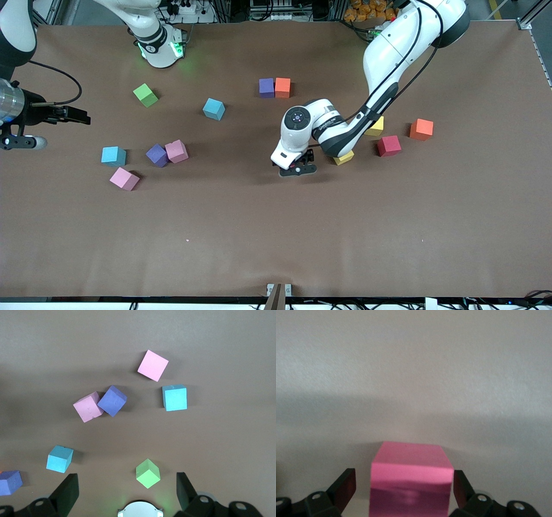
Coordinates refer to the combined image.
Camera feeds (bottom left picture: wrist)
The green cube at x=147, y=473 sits 41.5 cm from the gripper's fingertips.
